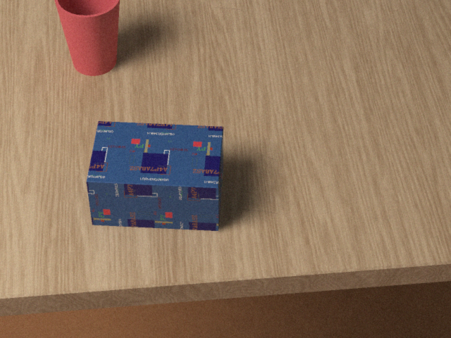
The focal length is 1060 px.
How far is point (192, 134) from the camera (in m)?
0.97
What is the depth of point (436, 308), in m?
2.03
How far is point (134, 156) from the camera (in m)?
0.95
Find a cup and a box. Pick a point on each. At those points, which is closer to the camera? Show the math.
Cup: pixel (91, 33), depth: about 105.6 cm
Box: pixel (156, 176), depth: about 93.1 cm
Comparison: 93.1 < 105.6
Closer: box
